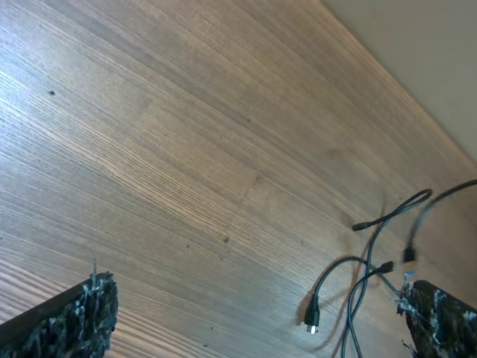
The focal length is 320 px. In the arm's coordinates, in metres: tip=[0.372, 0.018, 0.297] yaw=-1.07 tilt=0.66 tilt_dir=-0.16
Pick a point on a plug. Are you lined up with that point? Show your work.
Plug: pixel (311, 316)
Going straight down, the gripper lands at: (150, 219)
Gap right in the image ≈ 0.229 m
Gap up in the image ≈ -0.148 m
Image right, in the arm's axes = (cos(yaw), sin(yaw)) = (cos(-1.07), sin(-1.07)) = (0.480, -0.877)
Image up, in the arm's axes = (-sin(yaw), cos(yaw)) = (0.877, 0.480)
Move = gap right * image right + gap up * image up = 0.229 * (0.480, -0.877) + (-0.148) * (0.877, 0.480) = (-0.020, -0.272) m
Target = tip + move = (0.372, 0.018) + (-0.020, -0.272) = (0.352, -0.254) m
Distance to move = sqrt((-0.020)^2 + (-0.272)^2) = 0.273 m
Lined up (within 0.02 m)? 0.273 >= 0.02, so no
